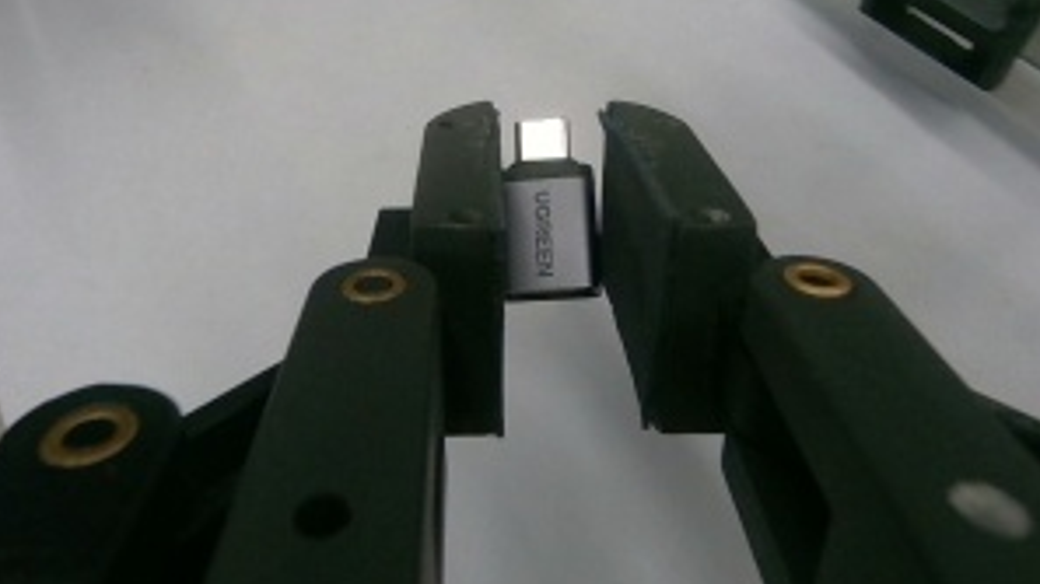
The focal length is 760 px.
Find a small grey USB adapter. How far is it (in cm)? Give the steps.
Pixel: (544, 180)
Edge pixels: (546, 119), (554, 294)
Size in pixels = sqrt((554 - 546)^2 + (294 - 119)^2) = 175 px
Physical size ≈ 2.3 cm
Depth = focal length * physical size / size in pixels = 760 * 2.3 / 175 = 10.0 cm
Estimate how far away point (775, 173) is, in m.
0.137
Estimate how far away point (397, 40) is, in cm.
17.7
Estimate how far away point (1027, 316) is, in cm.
11.6
